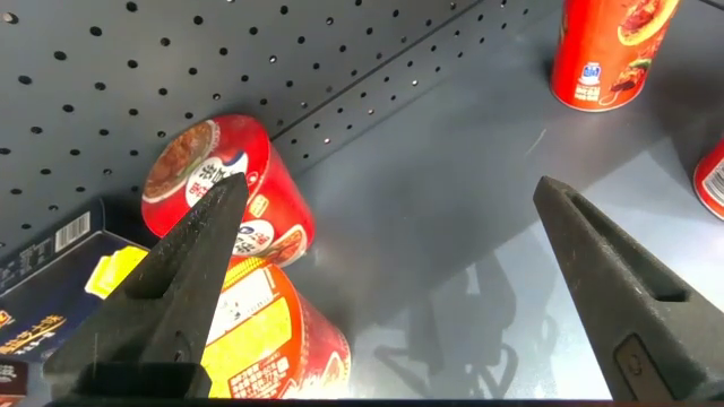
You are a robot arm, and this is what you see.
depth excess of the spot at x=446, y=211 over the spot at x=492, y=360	5.9 centimetres
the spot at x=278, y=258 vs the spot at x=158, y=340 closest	the spot at x=158, y=340
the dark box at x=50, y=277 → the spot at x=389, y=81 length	30.4 centimetres
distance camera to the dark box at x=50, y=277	26.3 centimetres
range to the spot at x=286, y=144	32.6 centimetres
